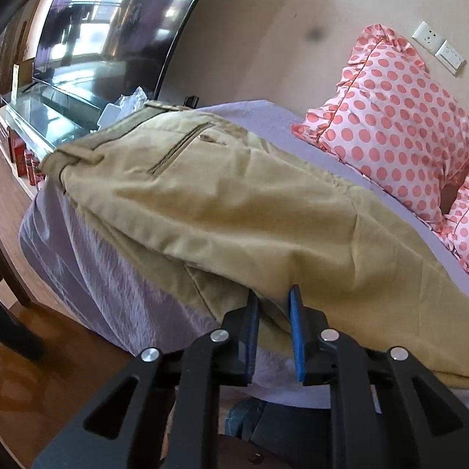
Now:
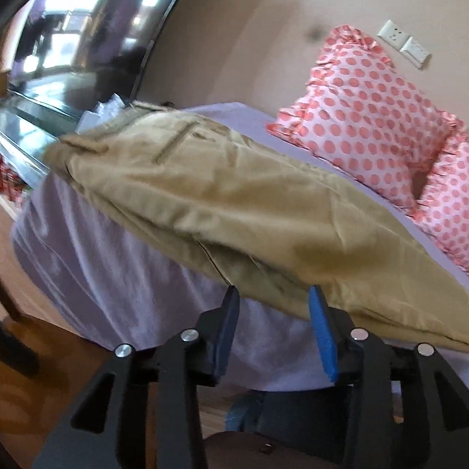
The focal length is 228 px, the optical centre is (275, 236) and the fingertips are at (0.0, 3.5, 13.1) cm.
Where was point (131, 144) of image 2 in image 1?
[130, 152]
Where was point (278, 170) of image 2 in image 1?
[296, 180]
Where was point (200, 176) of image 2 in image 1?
[200, 189]
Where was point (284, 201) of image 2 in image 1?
[299, 216]
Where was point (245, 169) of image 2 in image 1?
[257, 178]
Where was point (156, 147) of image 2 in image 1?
[157, 153]
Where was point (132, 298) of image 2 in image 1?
[128, 310]
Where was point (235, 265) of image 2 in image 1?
[227, 297]
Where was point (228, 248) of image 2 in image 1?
[222, 278]
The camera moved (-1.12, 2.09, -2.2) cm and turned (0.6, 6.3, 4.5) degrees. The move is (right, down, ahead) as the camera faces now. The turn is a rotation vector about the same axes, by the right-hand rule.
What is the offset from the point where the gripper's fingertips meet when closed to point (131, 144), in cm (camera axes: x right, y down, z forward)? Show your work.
In image 1: (130, 152)
Lens distortion: large, but it mostly cancels out here
Corrected for the turn = (130, 152) rotated by (-0.6, -6.3, -4.5) degrees = (86, 161)
Disparity in x = 86 - 131 = -45 px
Pixels from centre = 86 - 275 = -189 px
Depth = (focal length * move right - pixels from centre * move ahead) / disparity = (228 * (-1.12) - (-189) * (-2.2)) / (-45) = (-255.36 - 415.8) / (-45) = -671.16 / (-45) = 14.9 cm
Right of the camera ~ -11.9 cm
Down from the camera ~ -7.6 cm
Offset = (right, down, depth) - fingertips = (-11.9, -7.6, 14.9) - (0.0, 3.5, 13.1) = (-11.9, -11.1, 1.8) cm
Between the fingers? no
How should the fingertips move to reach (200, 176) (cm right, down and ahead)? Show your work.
In image 1: (200, 189)
Lens distortion: small
Corrected for the turn = (200, 189) rotated by (-0.6, -6.3, -4.5) degrees = (168, 197)
Disparity in x = 168 - 200 = -32 px
Pixels from centre = 168 - 275 = -107 px
Depth = (focal length * move right - pixels from centre * move ahead) / disparity = (228 * (-1.12) - (-107) * (-2.2)) / (-32) = (-255.36 - 235.4) / (-32) = -490.76 / (-32) = 15.3 cm
Right of the camera ~ -5.4 cm
Down from the camera ~ -4.3 cm
Offset = (right, down, depth) - fingertips = (-5.4, -4.3, 15.3) - (0.0, 3.5, 13.1) = (-5.4, -7.8, 2.2) cm
Between the fingers? no
